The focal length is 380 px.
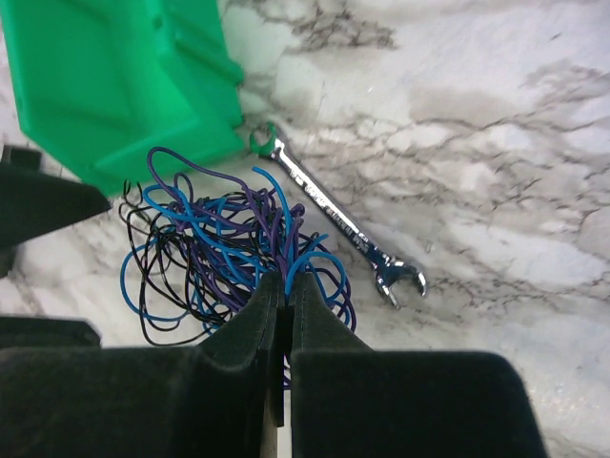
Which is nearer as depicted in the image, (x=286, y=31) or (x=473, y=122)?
(x=473, y=122)

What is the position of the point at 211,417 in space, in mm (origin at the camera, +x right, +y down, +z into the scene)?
(-11, 22, 44)

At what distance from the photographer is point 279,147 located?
245mm

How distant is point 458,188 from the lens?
0.21 m

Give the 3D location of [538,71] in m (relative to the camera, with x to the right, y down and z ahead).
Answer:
(0.120, -0.083, 0.192)

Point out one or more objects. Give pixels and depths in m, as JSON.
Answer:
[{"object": "wrench", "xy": [334, 220], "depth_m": 0.234}, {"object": "green bin", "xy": [115, 77], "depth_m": 0.293}]

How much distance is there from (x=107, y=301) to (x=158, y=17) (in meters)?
0.23

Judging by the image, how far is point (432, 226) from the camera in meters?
0.21

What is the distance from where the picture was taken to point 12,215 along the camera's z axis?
166mm

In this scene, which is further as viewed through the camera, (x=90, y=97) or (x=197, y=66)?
(x=90, y=97)

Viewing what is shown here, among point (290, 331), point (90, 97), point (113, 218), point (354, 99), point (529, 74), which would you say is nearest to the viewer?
point (290, 331)

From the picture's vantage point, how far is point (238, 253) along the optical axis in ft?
0.53

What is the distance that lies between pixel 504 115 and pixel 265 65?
15.2 cm

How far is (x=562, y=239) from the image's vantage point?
0.19 metres

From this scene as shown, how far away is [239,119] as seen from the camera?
0.826ft

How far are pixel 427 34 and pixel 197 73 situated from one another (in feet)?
0.43

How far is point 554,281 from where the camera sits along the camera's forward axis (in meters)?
0.19

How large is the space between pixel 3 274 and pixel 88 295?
0.349 ft
